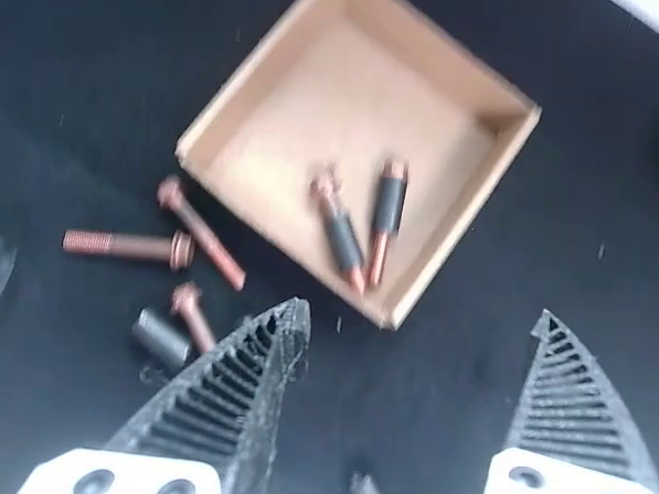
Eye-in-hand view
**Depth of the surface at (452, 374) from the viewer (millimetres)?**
The surface at (452, 374) sits about 317 millimetres away.

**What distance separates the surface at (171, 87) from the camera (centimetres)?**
It's roughly 32.8 centimetres from the lens.

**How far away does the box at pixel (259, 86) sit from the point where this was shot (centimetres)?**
The camera is 30.1 centimetres from the box at pixel (259, 86).

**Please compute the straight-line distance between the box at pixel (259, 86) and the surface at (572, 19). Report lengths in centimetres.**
22.6 centimetres

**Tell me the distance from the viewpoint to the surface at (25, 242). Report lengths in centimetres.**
Looks like 31.3 centimetres.

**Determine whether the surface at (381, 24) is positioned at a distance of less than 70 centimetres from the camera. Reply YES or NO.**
YES

